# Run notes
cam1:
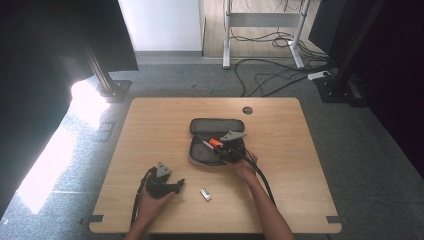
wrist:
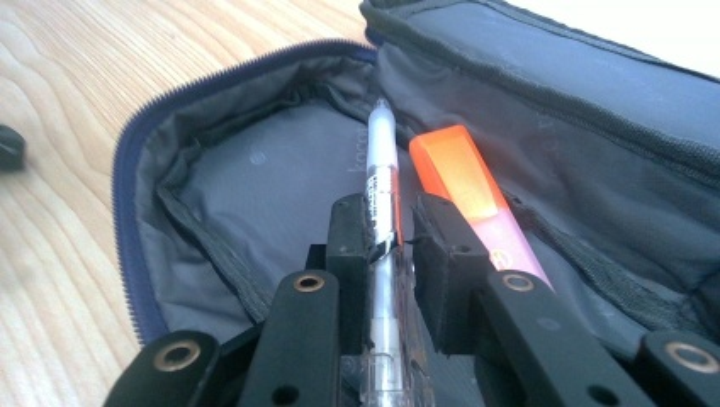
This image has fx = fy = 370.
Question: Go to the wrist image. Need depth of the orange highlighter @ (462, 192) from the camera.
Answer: 12.9 centimetres

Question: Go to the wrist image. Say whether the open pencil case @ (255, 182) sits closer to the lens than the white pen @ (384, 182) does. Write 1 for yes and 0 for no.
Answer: 0

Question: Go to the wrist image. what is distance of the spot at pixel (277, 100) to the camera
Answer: 17.7 centimetres

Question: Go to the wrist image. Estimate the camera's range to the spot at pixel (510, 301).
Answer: 6.4 centimetres

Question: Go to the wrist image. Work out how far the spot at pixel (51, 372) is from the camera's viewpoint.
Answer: 12.9 centimetres

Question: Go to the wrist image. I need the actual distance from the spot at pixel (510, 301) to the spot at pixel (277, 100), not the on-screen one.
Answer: 14.6 centimetres

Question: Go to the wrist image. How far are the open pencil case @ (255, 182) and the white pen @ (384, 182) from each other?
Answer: 6.9 centimetres

